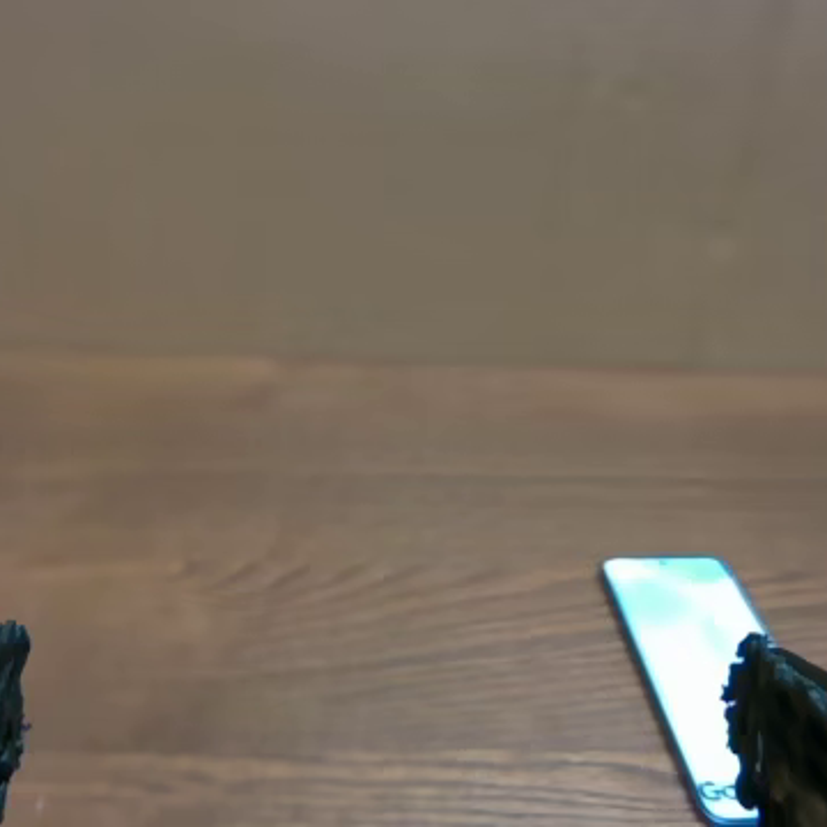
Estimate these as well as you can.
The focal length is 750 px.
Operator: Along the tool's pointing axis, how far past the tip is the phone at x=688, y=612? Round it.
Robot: 0.25 meters
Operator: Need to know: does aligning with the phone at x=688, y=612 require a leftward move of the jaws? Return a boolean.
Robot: false
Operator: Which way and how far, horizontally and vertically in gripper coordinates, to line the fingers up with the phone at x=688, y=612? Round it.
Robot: 0.16 meters right / 0.20 meters down
